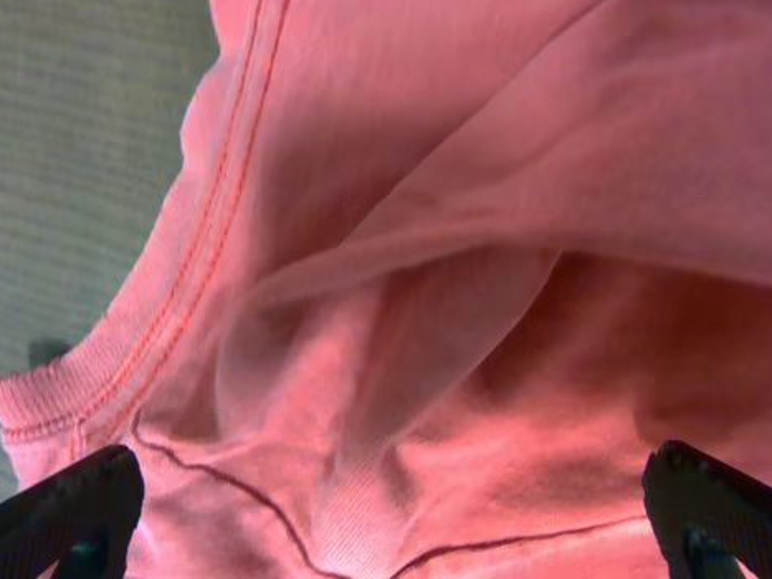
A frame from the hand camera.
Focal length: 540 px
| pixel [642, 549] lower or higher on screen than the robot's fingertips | lower |
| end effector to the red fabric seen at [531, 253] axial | 2.5 cm |
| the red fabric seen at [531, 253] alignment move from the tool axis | right 2.8 cm and up 3.1 cm |
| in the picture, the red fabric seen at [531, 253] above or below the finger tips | above |
